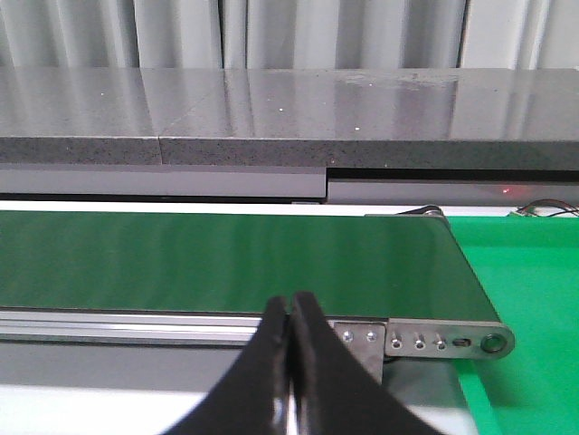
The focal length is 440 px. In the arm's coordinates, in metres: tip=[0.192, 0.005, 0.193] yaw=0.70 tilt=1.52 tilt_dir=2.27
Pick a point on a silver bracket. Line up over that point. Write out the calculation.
Silver bracket: at (363, 337)
Spot straight below the gripper: below the image
Gap right in the image ≈ 0.048 m
Gap up in the image ≈ 0.145 m
Image right, in the arm's axes = (cos(yaw), sin(yaw)) = (cos(0.70), sin(0.70)) = (0.765, 0.644)
Image up, in the arm's axes = (-sin(yaw), cos(yaw)) = (-0.644, 0.765)
Move = gap right × image right + gap up × image up = 0.048 × (0.765, 0.644) + 0.145 × (-0.644, 0.765) = (-0.057, 0.142) m
Target = tip + move = (0.192, 0.005) + (-0.057, 0.142) = (0.135, 0.147) m
Distance to move = √((-0.057)² + 0.142²) = 0.153 m
Lined up before moving (within 0.02 m)? 0.153 ≥ 0.02, so no
